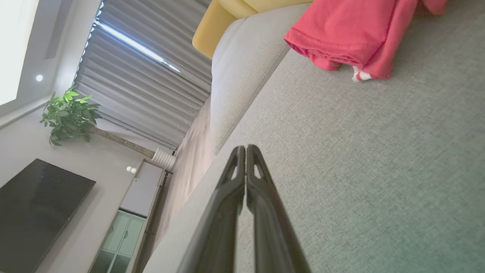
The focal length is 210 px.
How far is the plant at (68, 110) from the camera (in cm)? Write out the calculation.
Real span ≈ 67.6 cm
Edge pixels: (66, 90), (72, 137)
Span in pixels = √((72 - 66)² + (137 - 90)²) = 47 px
Depth = focal length × real span / span in pixels = 210 × 67.6 / 47 = 302.0 cm
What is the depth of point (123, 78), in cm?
353.4
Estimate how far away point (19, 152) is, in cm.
242.7
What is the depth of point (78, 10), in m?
2.987
